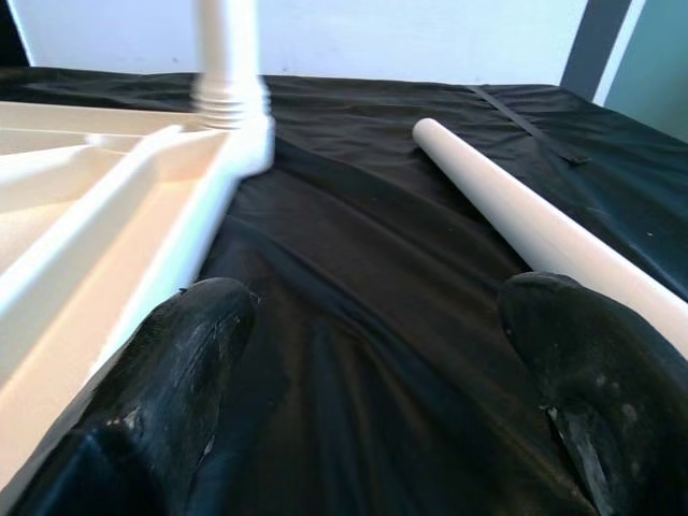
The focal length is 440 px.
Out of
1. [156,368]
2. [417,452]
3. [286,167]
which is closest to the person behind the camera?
[156,368]

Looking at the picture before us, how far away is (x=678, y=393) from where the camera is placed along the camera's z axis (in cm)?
5.7

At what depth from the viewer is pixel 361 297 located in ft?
0.643

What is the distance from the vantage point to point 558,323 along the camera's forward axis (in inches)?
3.07

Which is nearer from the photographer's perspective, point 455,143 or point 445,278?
point 445,278

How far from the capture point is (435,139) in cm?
34.1

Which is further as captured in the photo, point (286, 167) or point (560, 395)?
point (286, 167)

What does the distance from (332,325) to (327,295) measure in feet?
0.076

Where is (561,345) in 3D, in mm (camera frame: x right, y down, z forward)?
(39, 16, 77)

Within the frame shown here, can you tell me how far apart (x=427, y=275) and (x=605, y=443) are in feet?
0.500

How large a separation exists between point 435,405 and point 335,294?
74mm

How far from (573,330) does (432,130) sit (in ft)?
0.999

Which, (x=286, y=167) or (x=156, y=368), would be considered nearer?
(x=156, y=368)

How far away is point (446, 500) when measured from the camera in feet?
0.371

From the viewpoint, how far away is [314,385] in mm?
146

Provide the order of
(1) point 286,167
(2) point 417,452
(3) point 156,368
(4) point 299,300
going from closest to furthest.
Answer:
(3) point 156,368 < (2) point 417,452 < (4) point 299,300 < (1) point 286,167

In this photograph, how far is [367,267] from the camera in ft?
0.724

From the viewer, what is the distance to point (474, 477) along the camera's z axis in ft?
0.389

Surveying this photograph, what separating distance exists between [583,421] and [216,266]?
0.557ft

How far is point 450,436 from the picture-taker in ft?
0.425

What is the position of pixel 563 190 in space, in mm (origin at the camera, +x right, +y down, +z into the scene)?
(167, -47, 323)

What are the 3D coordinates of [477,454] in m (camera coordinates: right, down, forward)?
(0.039, 0.058, 0.125)

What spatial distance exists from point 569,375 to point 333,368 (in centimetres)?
9.2
